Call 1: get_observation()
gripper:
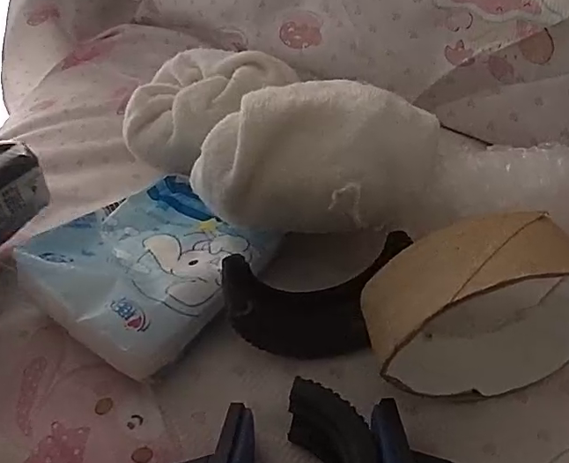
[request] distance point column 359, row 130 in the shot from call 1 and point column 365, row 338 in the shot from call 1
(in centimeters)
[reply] 5.3 centimeters
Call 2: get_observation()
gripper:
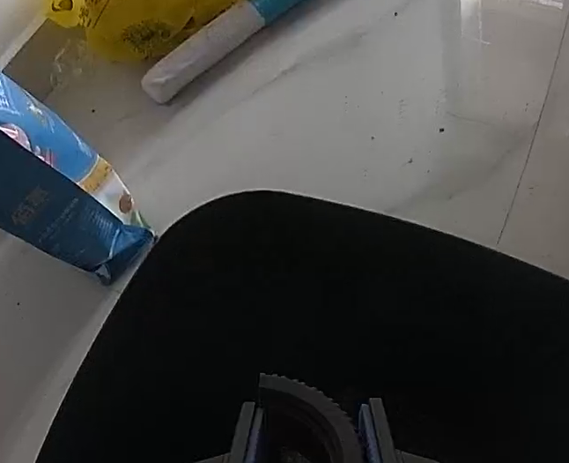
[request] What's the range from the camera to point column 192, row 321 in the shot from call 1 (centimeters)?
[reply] 13.4 centimeters
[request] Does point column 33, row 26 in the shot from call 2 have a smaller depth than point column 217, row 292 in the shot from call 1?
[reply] no
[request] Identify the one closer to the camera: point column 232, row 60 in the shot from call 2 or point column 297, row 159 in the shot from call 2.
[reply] point column 297, row 159 in the shot from call 2
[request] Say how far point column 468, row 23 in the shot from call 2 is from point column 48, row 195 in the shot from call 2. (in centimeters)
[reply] 55.1 centimeters
